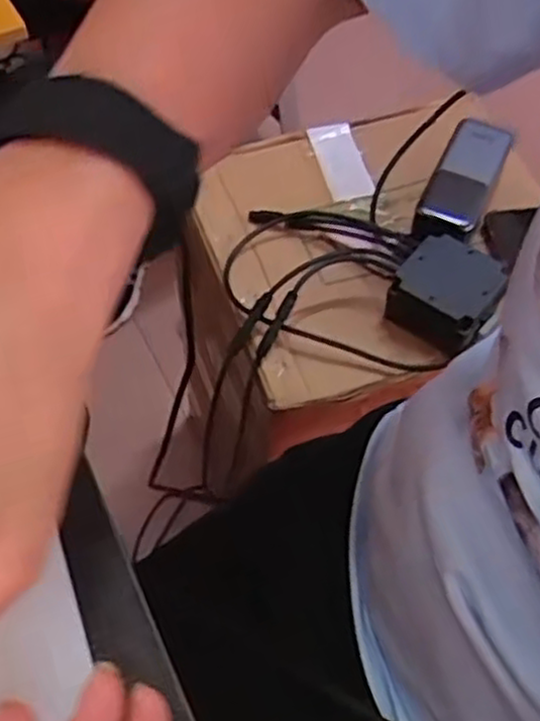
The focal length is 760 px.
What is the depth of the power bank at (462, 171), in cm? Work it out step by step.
Opposite edges: (471, 119), (420, 240)
Physical size ≈ 11.9 cm
Apparent size = √((471 - 420)² + (240 - 119)²) = 131 px
Depth = focal length · physical size / apparent size = 760 · 11.9 / 131 = 69.0 cm
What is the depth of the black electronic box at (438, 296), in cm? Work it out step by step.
Opposite edges: (471, 246), (416, 336)
Physical size ≈ 9.0 cm
Apparent size = √((471 - 416)² + (336 - 246)²) = 105 px
Depth = focal length · physical size / apparent size = 760 · 9.0 / 105 = 65.1 cm
